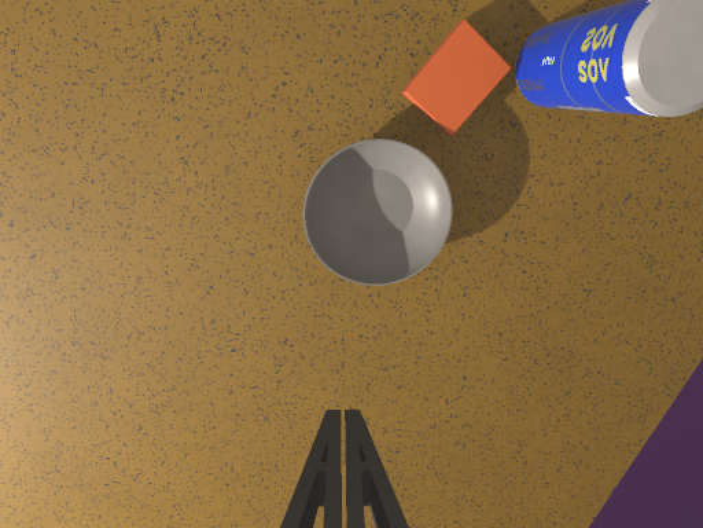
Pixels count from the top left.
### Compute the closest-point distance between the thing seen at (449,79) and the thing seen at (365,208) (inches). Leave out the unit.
1

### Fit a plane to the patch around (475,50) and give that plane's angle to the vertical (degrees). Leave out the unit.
90

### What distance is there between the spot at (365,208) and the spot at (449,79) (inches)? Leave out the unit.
4

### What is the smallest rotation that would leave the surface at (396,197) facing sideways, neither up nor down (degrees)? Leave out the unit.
90

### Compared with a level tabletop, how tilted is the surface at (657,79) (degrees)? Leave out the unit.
0

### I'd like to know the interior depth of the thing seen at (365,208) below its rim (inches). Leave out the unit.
1

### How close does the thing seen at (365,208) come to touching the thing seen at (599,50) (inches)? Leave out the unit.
3

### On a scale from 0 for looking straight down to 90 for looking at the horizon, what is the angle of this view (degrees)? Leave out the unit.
20

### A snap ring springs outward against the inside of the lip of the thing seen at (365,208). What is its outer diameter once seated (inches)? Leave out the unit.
4

